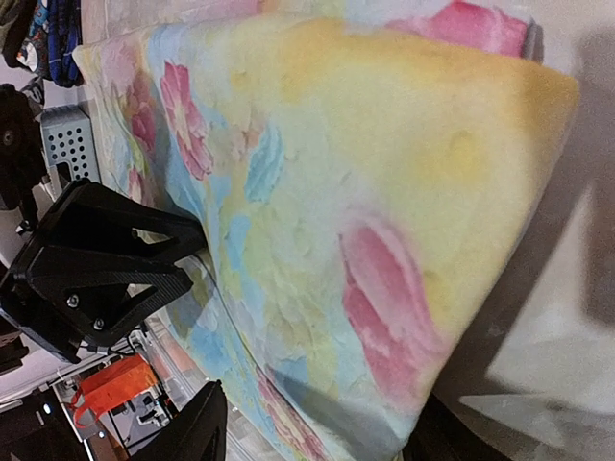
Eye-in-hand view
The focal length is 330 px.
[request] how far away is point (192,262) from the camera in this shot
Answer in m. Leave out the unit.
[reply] 0.175
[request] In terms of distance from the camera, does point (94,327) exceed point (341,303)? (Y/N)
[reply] Y
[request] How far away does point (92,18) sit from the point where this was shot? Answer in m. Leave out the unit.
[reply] 0.280
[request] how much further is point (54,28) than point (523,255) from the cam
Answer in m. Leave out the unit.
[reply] 0.277
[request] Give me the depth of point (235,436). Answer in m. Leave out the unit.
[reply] 0.334
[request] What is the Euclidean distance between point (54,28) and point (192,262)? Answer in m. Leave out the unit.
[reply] 0.495
